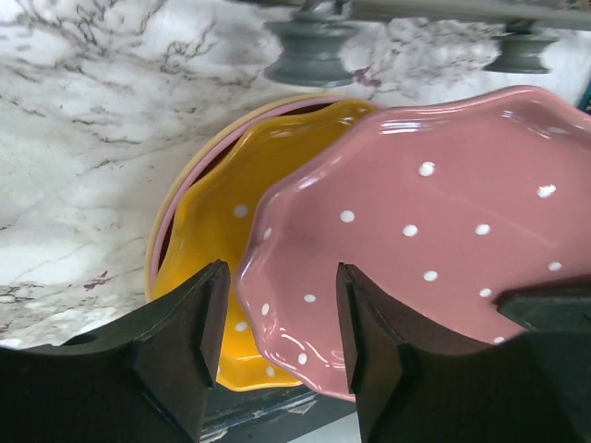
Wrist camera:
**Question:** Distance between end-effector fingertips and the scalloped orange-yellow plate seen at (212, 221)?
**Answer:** Approx. 57 mm.

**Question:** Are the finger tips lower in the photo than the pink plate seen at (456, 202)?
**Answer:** Yes.

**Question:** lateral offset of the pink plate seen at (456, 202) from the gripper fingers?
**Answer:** Right: 75 mm.

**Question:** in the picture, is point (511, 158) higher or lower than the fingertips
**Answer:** Higher.

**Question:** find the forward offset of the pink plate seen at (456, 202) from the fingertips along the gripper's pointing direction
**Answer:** Approx. 26 mm.

